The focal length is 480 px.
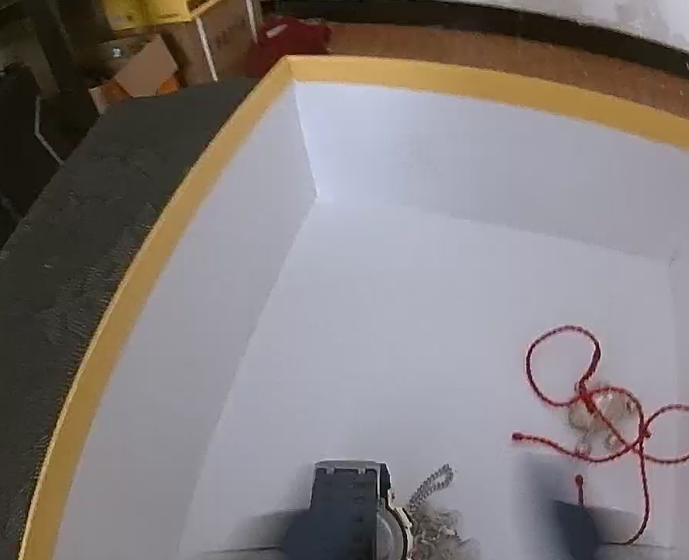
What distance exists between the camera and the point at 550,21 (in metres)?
1.221

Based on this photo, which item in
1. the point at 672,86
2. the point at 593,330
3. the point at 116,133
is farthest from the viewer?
the point at 672,86

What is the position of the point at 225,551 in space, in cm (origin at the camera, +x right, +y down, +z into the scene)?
(-6.1, 12.1, 19.1)

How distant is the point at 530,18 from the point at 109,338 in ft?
4.948

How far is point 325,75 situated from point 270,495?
0.677 feet

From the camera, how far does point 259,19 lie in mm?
1272

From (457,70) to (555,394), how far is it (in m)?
0.166

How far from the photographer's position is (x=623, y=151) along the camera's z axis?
0.201 meters

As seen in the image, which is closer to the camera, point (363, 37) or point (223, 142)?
point (223, 142)

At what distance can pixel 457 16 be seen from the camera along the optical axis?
1.313 metres

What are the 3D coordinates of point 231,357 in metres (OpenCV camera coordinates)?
(-0.058, 0.038, 0.237)

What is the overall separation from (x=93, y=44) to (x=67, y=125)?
350 mm

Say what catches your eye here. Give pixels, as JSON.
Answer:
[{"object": "thin red cord", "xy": [620, 422]}]

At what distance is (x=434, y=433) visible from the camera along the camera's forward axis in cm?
21.3

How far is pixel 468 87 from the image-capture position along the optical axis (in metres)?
0.210

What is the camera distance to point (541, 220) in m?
0.261

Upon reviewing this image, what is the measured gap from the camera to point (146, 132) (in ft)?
1.320

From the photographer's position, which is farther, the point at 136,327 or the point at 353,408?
the point at 353,408
